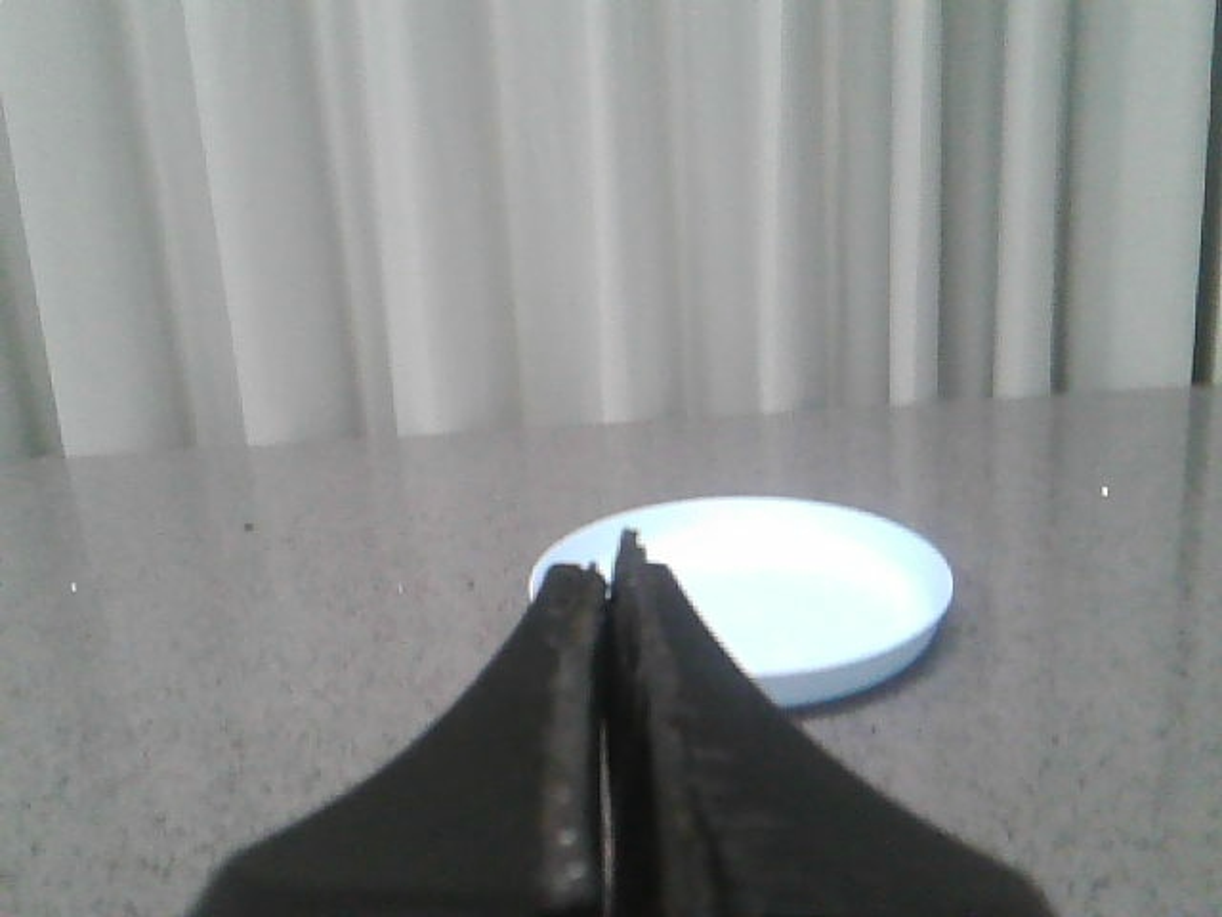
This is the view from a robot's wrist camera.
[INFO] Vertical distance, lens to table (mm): 188
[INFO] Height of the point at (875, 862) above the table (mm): 145
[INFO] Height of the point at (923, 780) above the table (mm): 0
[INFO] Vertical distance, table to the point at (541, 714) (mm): 145
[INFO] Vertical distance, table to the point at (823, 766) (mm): 143
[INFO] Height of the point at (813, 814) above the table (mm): 144
